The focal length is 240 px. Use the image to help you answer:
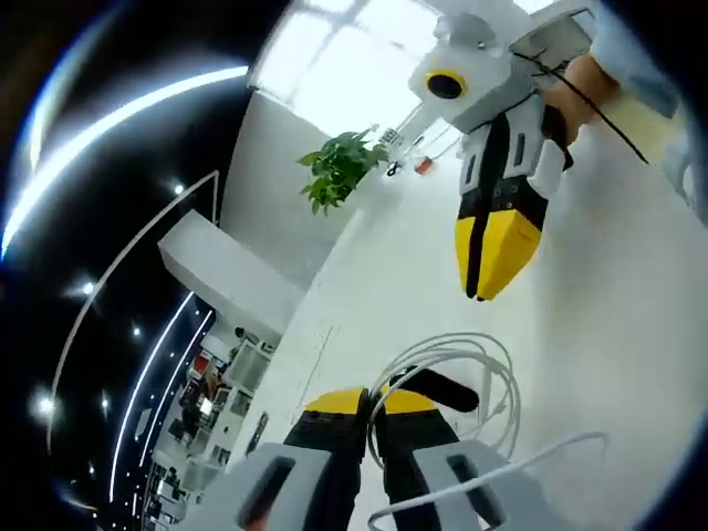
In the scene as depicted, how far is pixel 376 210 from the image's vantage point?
887 mm

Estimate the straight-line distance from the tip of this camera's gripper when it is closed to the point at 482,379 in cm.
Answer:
9.2

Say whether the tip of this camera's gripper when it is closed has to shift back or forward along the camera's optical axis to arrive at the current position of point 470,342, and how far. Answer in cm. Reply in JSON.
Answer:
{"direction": "forward", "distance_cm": 3.7}

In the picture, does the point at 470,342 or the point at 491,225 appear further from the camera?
the point at 470,342

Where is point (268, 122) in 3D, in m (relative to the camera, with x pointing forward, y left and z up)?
(2.006, 1.082, 1.747)

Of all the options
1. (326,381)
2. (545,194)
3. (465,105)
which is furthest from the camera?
(326,381)

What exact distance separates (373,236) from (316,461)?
64.6cm

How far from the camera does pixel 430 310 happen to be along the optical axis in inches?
9.74

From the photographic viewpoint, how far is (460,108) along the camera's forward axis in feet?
0.395

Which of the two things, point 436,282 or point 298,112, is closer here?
point 436,282

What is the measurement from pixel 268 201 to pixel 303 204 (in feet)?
1.932

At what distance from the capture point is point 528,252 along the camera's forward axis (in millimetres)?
99

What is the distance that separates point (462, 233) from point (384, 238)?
439 millimetres

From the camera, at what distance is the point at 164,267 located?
8.336ft

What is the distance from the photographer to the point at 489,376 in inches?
5.49

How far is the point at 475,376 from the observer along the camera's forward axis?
15.0 cm

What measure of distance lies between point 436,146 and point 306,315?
2.550 ft

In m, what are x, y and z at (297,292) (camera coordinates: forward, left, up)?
(2.701, 0.813, -0.159)

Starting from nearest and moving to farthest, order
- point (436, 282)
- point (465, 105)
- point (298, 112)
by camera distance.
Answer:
point (465, 105)
point (436, 282)
point (298, 112)

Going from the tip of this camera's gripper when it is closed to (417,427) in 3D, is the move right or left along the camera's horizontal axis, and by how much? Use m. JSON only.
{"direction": "right", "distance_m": 0.021}

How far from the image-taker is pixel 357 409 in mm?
85

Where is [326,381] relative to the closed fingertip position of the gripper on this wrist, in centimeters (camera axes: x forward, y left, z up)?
(21.7, 5.8, -11.0)

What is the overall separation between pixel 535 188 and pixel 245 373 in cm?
216.0

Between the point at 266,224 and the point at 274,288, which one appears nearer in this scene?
the point at 274,288

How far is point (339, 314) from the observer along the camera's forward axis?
19.60 inches

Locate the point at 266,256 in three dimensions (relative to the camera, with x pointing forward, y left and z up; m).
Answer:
(3.726, 1.694, 0.394)

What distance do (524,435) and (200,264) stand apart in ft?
9.496
